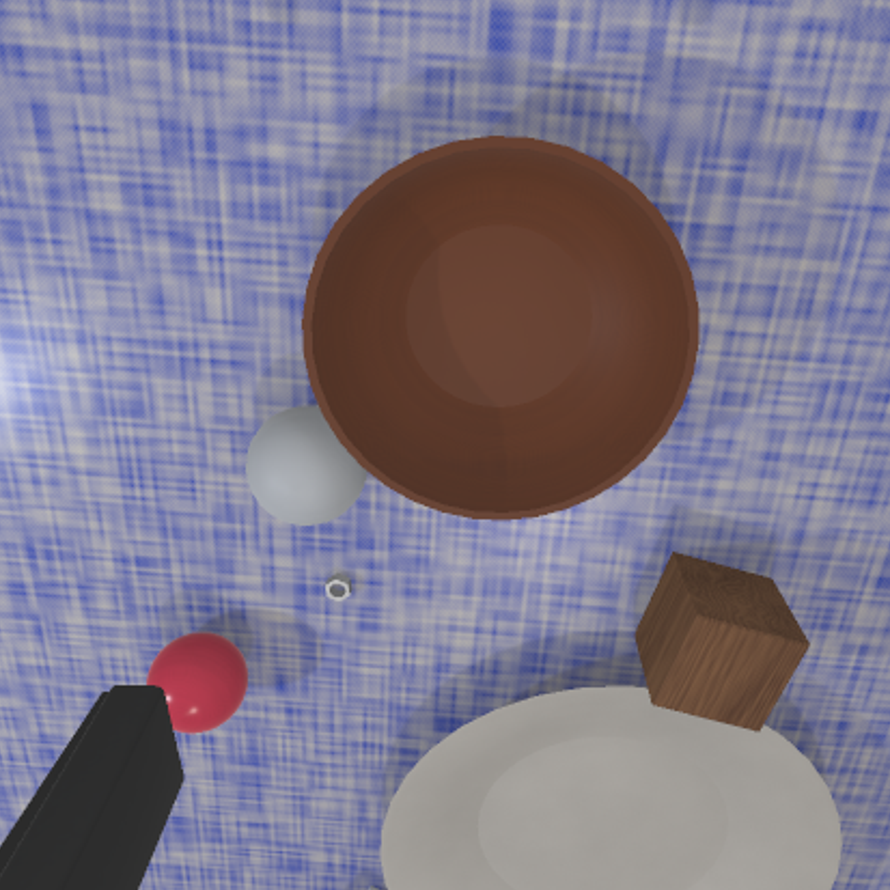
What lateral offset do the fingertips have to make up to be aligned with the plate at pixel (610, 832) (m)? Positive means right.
0.052

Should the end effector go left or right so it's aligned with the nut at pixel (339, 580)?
left

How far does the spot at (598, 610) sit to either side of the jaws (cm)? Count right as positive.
3.8

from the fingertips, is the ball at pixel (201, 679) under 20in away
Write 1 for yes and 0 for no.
1

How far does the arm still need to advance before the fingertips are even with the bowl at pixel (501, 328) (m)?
0.183

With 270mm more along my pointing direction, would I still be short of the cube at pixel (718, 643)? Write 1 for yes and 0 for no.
0

